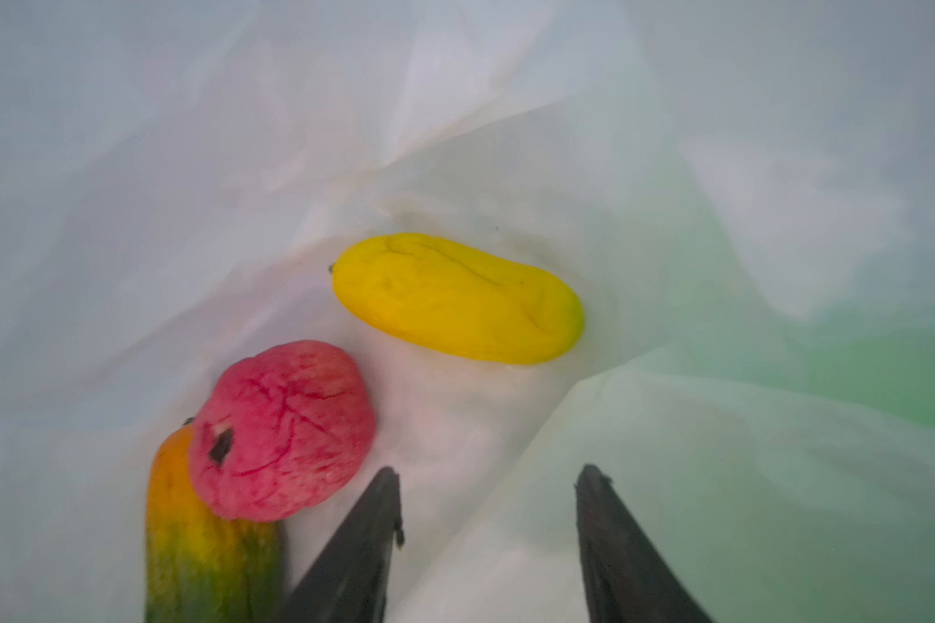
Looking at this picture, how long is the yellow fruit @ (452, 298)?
I'd put the yellow fruit @ (452, 298) at 113 mm.
